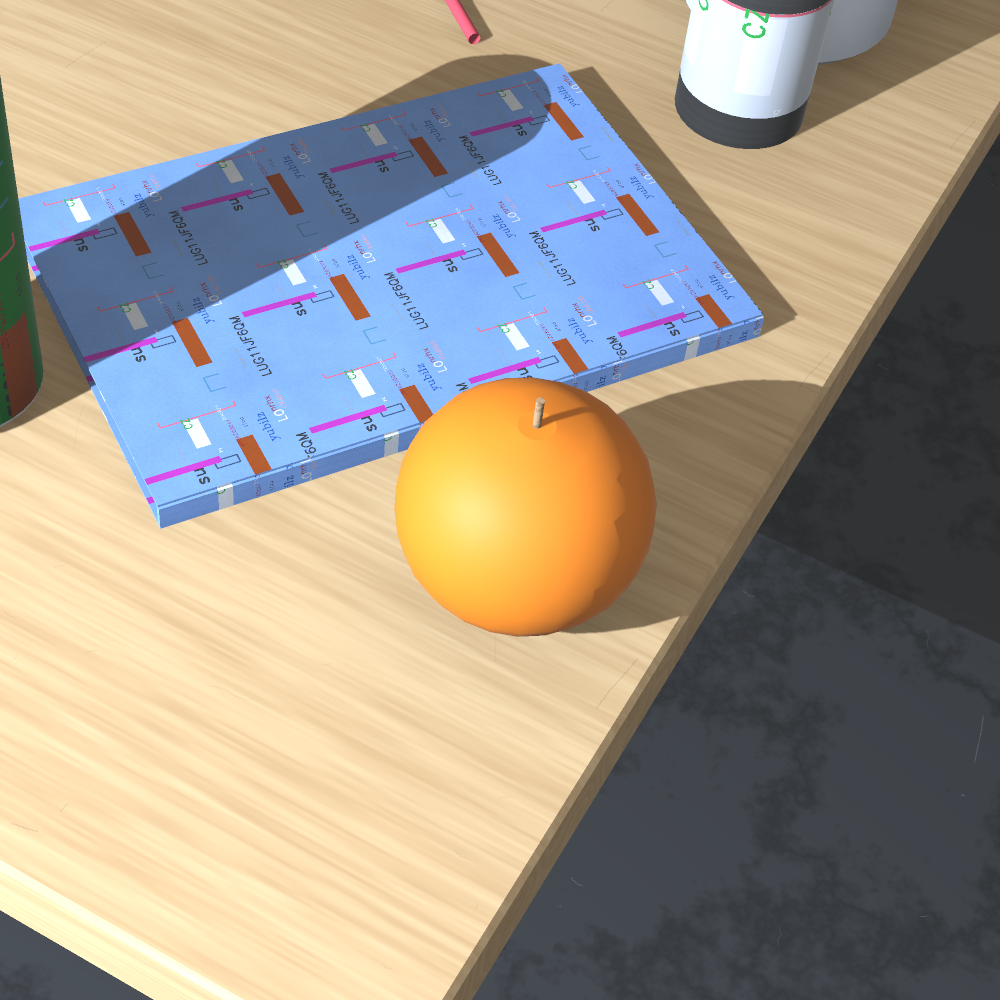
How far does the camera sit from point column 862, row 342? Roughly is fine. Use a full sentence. The camera sees point column 862, row 342 at a depth of 685 mm.
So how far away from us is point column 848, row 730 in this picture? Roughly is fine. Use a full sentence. The camera is separated from point column 848, row 730 by 1513 mm.
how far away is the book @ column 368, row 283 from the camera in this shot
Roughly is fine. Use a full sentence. The depth of the book @ column 368, row 283 is 653 mm.
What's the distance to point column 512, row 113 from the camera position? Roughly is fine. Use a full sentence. The depth of point column 512, row 113 is 720 mm.
